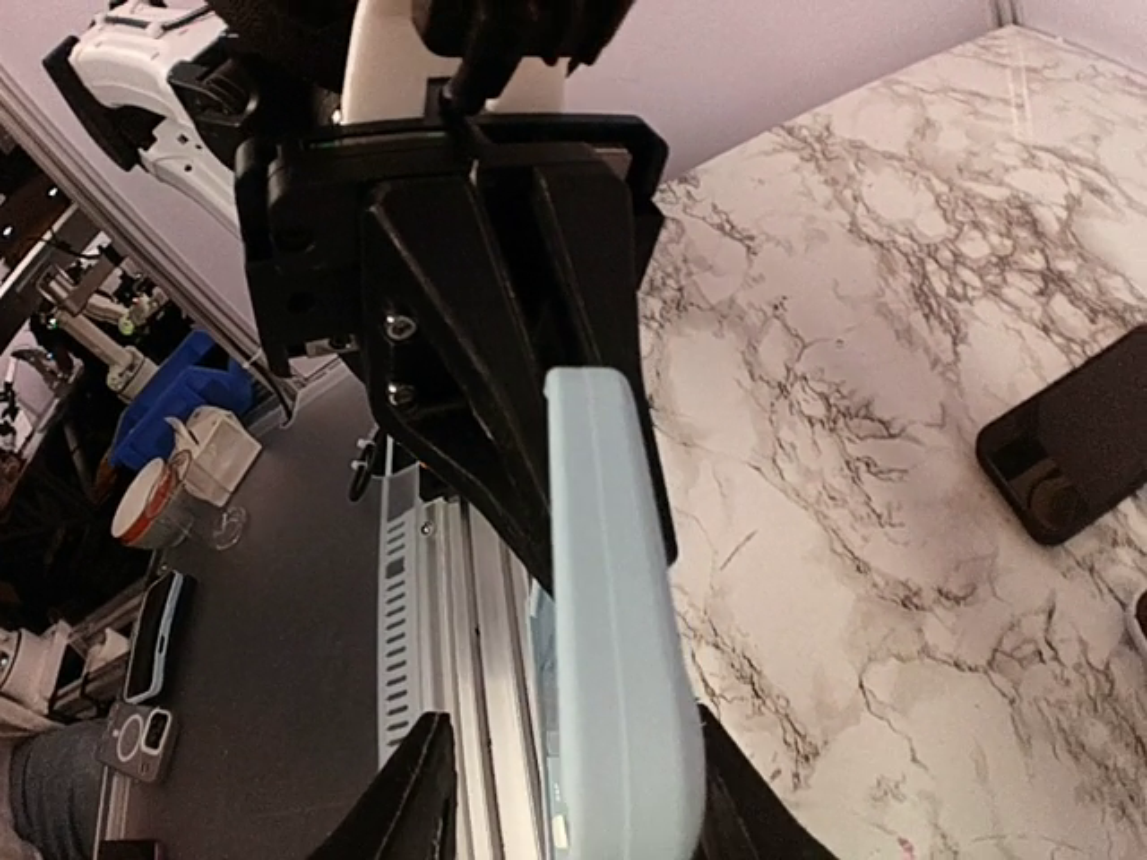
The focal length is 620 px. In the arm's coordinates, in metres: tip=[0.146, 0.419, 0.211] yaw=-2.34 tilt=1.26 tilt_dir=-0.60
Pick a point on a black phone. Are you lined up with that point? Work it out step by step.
Black phone: at (1065, 455)
Where the gripper would land, going straight down: (777, 820)
Offset right in the image: about 0.184 m
Offset up in the image: about 0.121 m
Image right, in the arm's axes = (cos(yaw), sin(yaw)) = (cos(-2.34), sin(-2.34)) = (-0.696, -0.718)
Image up, in the arm's axes = (-sin(yaw), cos(yaw)) = (0.718, -0.696)
Move = offset right * image right + offset up * image up = 0.184 * (-0.696, -0.718) + 0.121 * (0.718, -0.696) = (-0.041, -0.216) m
Target = tip + move = (0.146, 0.419) + (-0.041, -0.216) = (0.105, 0.203) m
Length of the move = sqrt((-0.041)^2 + (-0.216)^2) = 0.220 m
Lined up (within 0.02 m)? 0.220 >= 0.02, so no
